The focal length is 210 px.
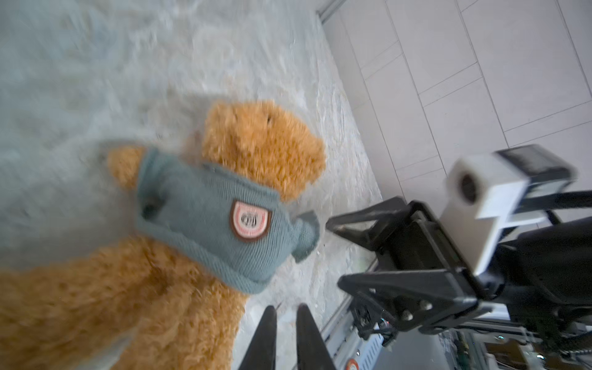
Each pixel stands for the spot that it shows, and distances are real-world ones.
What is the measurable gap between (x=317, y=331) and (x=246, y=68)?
0.400m

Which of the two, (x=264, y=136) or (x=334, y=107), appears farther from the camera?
(x=334, y=107)

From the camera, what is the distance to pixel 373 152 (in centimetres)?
71.8

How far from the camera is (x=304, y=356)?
0.208 feet

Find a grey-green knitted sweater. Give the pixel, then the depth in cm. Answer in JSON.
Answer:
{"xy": [205, 220], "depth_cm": 15.4}

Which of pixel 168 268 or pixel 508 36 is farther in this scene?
pixel 508 36

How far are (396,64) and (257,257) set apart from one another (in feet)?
2.383

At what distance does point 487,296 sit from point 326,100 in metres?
0.516

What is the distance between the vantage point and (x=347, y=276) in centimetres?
16.3

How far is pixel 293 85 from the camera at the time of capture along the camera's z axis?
0.462m

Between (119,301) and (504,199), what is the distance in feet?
0.839

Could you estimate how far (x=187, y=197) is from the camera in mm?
162

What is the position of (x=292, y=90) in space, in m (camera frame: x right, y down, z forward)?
(0.015, -0.219, 0.455)

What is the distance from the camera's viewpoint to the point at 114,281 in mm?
142

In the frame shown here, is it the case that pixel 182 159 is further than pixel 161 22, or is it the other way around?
pixel 161 22

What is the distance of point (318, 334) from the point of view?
0.238 feet

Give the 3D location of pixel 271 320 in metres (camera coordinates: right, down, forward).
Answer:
(-0.006, 0.045, 0.080)

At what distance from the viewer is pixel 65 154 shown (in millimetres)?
180
